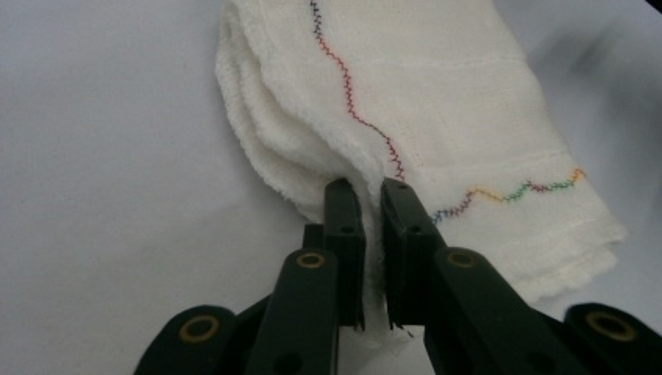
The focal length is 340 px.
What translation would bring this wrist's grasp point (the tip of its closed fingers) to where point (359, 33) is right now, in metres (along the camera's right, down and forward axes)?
(0.001, -0.066, 0.016)

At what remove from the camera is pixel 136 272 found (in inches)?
3.77

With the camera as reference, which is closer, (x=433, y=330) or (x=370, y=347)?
(x=433, y=330)

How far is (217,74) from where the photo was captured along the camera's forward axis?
121 millimetres

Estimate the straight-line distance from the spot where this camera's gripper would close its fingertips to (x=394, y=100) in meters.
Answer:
0.040

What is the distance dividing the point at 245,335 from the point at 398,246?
0.037 meters

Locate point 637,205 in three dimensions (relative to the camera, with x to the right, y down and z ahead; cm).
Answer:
(16.0, 0.9, 17.6)

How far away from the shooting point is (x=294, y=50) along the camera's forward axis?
0.113 meters

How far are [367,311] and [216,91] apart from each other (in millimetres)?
89

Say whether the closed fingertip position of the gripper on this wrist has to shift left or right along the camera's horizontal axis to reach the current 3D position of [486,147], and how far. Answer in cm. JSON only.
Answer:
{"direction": "right", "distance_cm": 4.7}

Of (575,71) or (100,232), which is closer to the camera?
(100,232)

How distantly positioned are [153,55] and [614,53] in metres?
0.283

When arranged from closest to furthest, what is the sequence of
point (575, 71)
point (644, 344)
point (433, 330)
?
point (644, 344) < point (433, 330) < point (575, 71)

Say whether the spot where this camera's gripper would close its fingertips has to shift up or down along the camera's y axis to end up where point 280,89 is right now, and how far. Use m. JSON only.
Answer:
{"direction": "up", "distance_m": 0.036}

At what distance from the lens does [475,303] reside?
0.181ft

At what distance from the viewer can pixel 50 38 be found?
0.116 metres

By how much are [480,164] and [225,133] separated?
3.48 inches

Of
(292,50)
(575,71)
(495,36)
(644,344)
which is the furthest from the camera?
(575,71)

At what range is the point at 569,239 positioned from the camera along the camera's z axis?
0.373 feet

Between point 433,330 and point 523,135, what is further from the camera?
point 523,135

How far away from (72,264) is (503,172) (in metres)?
0.137

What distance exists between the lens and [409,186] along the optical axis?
94 mm

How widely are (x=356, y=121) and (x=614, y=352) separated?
8.1 centimetres

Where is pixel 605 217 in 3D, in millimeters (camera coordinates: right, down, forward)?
(99, 11, 121)

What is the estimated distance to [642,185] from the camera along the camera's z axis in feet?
0.603

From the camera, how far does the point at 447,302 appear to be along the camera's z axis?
61 millimetres

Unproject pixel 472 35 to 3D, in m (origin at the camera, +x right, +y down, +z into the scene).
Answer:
(0.065, -0.070, 0.156)
